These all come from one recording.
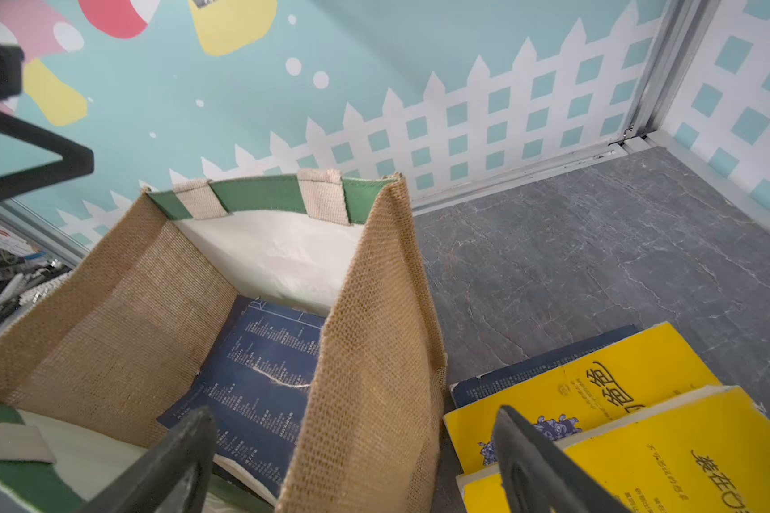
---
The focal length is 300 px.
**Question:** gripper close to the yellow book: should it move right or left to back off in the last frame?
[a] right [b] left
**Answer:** b

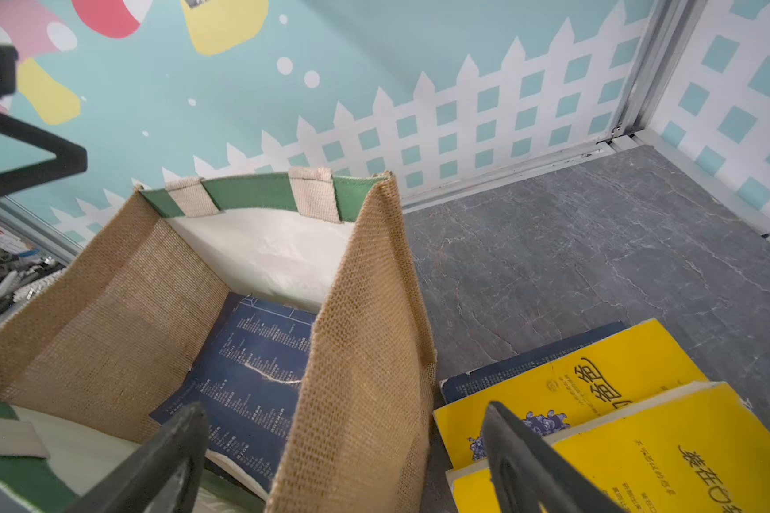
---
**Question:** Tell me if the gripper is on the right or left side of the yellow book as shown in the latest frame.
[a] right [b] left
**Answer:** b

